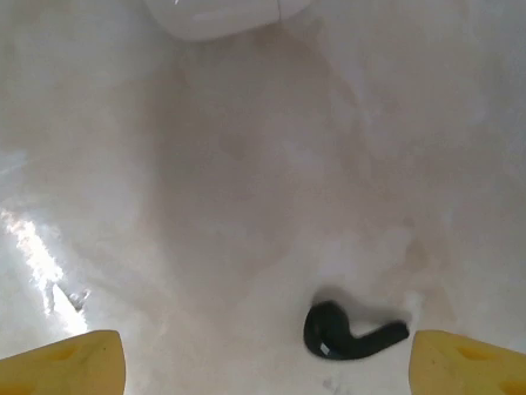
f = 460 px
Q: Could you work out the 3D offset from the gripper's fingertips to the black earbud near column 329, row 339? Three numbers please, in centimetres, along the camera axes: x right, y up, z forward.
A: (1.8, -1.1, 3.9)
